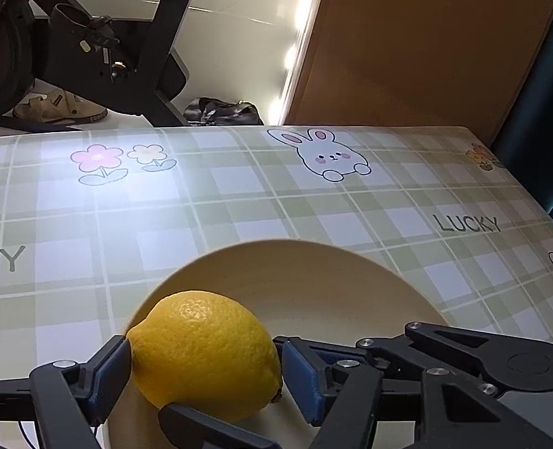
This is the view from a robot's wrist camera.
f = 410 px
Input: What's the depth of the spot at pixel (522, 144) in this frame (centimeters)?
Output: It's about 52.6 cm away.
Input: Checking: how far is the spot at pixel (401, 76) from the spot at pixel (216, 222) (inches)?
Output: Approximately 15.2 in.
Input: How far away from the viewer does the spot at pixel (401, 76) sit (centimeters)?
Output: The camera is 52.4 cm from the spot at pixel (401, 76).
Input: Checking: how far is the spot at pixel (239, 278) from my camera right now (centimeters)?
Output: Roughly 22.1 cm from the viewpoint.
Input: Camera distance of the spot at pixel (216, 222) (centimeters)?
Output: That's 27.4 cm.
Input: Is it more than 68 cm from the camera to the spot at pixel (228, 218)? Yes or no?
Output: No
